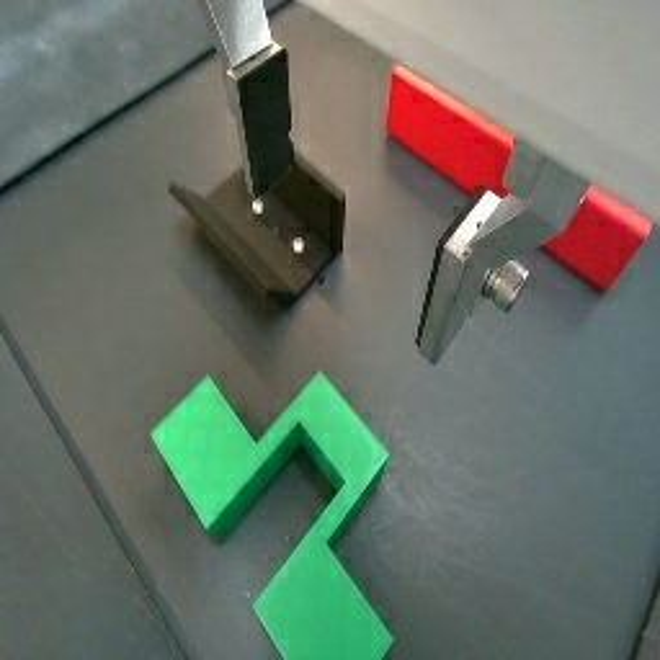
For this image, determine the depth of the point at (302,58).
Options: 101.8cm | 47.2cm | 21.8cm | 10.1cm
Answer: 47.2cm
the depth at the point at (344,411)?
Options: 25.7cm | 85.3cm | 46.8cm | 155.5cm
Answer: 25.7cm
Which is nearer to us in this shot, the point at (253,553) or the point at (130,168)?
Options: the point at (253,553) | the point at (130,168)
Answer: the point at (253,553)
